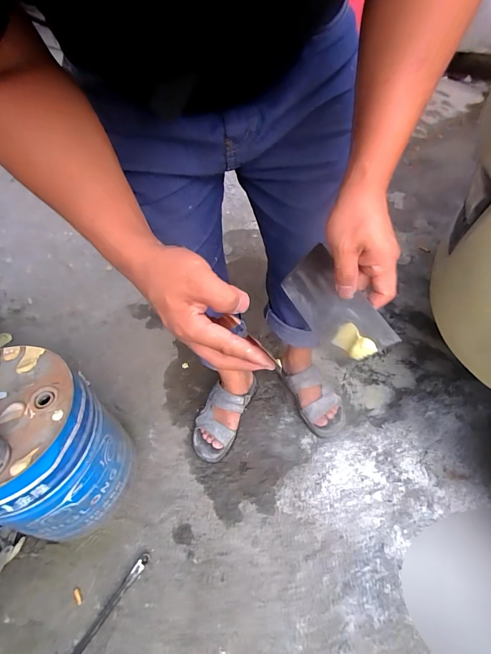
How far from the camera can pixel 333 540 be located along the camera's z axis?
0.684 metres

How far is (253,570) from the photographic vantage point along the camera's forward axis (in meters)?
0.660

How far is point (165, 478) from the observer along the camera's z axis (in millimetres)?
785

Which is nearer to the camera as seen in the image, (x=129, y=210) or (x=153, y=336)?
(x=129, y=210)

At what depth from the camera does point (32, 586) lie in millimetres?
679

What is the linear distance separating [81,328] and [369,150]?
3.543ft

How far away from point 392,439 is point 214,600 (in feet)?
1.674

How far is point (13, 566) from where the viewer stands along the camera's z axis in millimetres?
699

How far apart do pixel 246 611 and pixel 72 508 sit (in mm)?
374

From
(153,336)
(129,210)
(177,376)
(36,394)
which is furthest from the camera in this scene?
(153,336)

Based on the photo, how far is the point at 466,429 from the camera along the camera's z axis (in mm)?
798

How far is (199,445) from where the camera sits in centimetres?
79.1

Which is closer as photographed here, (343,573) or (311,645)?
(311,645)

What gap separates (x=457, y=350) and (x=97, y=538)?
79.9 cm

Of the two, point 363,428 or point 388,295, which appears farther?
point 363,428

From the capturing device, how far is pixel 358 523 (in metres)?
0.702

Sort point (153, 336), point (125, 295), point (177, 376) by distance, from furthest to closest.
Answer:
point (125, 295), point (153, 336), point (177, 376)

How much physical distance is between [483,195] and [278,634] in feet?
2.580

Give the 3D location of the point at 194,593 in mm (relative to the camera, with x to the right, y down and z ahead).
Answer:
(-98, 518, 652)

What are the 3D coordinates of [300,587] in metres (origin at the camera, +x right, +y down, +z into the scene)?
(0.106, 0.497, 0.641)

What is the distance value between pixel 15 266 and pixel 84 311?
329 mm

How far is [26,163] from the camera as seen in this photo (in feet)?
0.960

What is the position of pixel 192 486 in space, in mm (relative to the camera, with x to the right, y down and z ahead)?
(-122, 366, 771)
